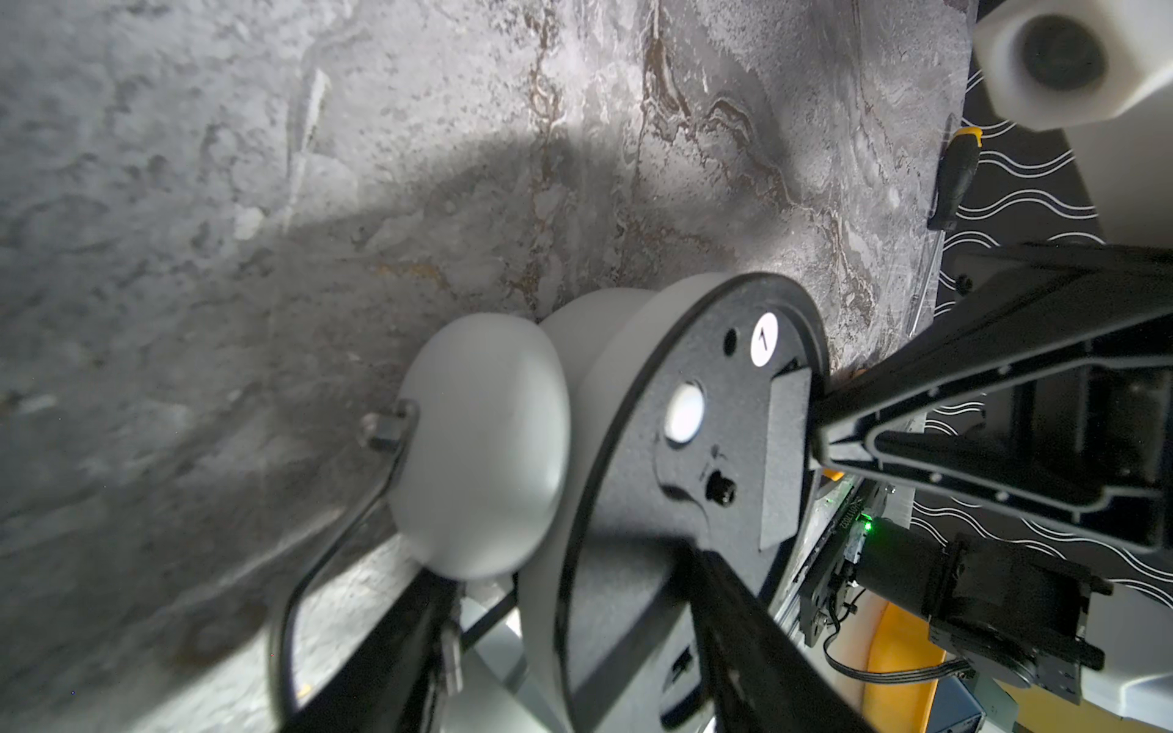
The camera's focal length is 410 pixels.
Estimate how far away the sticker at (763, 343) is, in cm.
9.1
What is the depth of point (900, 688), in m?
0.374
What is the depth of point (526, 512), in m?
0.068
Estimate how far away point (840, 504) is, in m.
0.377
